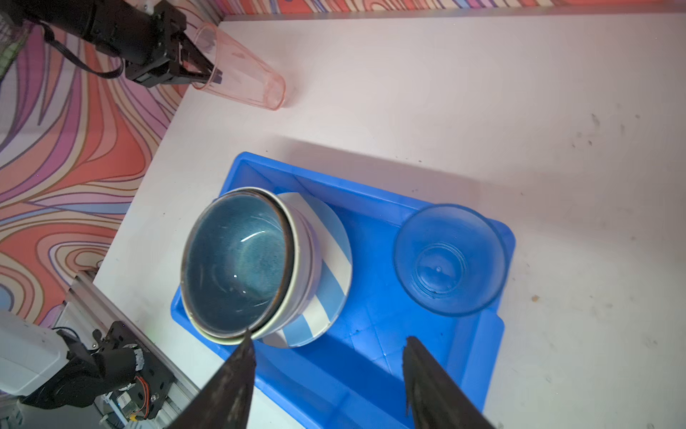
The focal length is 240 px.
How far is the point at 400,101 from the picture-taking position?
0.40 m

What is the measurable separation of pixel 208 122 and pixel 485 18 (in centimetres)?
57.5

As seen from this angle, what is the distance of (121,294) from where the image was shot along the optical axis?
522 millimetres

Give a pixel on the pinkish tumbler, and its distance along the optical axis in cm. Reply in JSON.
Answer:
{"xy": [248, 78], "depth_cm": 40.4}

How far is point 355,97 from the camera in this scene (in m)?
0.44

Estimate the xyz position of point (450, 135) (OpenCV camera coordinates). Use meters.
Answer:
(0.182, -0.108, 0.359)

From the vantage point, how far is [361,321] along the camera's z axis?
0.33 meters

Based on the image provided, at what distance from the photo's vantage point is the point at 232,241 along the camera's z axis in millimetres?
312

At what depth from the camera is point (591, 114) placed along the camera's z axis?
0.997 feet

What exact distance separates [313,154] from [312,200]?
0.12 m

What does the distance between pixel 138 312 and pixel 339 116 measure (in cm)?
54.3

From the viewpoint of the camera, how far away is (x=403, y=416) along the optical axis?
0.29 m

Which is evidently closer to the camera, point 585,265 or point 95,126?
point 585,265

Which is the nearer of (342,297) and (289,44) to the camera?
(342,297)

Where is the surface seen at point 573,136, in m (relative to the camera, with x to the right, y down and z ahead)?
(0.311, -0.092, 0.305)

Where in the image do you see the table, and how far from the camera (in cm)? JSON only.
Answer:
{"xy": [445, 93], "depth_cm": 38.0}

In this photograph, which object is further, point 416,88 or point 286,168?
point 416,88

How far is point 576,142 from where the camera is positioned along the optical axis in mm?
302

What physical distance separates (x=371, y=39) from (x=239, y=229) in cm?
41.5
